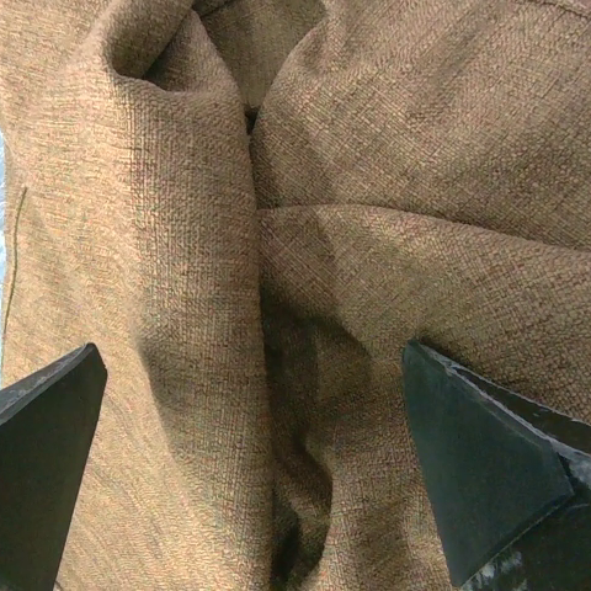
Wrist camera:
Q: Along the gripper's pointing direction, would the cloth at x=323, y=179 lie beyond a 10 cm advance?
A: no
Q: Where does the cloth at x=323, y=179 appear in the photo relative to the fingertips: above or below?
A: above
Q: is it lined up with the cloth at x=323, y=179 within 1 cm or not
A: no
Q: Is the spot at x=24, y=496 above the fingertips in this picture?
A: no
